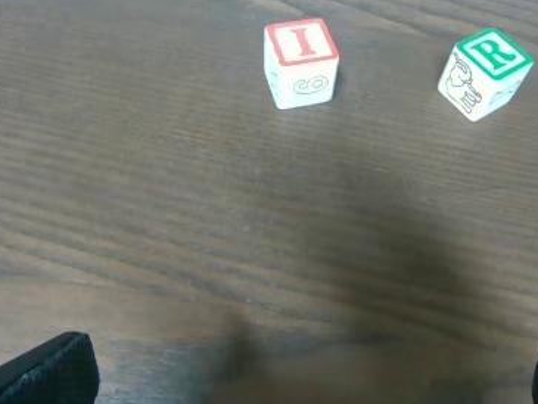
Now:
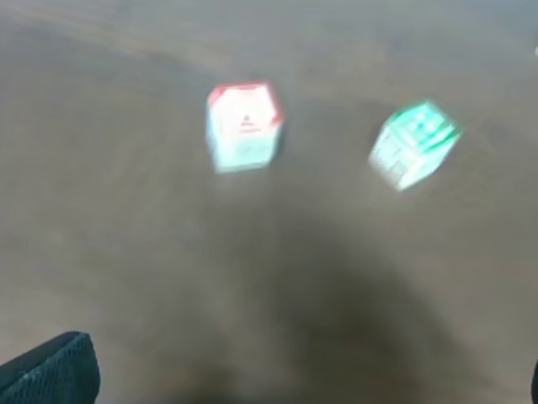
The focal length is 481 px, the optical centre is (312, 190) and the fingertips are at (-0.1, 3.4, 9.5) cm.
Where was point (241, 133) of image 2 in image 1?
[297, 73]
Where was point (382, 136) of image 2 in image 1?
[449, 65]
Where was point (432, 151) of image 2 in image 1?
[507, 75]
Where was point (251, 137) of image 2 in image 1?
[307, 77]
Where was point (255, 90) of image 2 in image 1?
[309, 27]
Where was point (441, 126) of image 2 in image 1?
[516, 48]
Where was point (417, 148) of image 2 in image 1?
[491, 73]
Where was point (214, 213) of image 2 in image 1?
[272, 155]
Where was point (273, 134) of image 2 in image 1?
[331, 72]
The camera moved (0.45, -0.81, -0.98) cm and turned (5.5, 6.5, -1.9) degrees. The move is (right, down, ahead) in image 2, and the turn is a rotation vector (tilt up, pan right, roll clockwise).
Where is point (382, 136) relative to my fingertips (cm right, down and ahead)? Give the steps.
In image 1: (449, 65)
Lens distortion: small
Without the rotation = (449, 65) rotated by (-5.5, -6.5, 1.9) degrees = (393, 119)
Parallax in y = 119 - 136 = -17 px
Pixels from centre = 119 - 190 = -71 px
Depth = (focal length · move down - pixels from centre · move ahead) / parallax = (481 · (-0.81) - (-71) · (-0.98)) / (-17) = (-389.61 - 69.58) / (-17) = -459.19 / (-17) = 27.0 cm
Right of the camera = (x - centre x) · depth / focal length = (382 - 312) · 27.0 / 481 = 3.9 cm
Down from the camera = (y - centre y) · depth / focal length = (136 - 190) · 27.0 / 481 = -3.0 cm
Offset = (right, down, depth) - fingertips = (3.9, -3.0, 27.0) - (-0.1, 3.4, 9.5) = (4.0, -6.4, 17.5) cm
Would the fingertips close on that exact spot? no
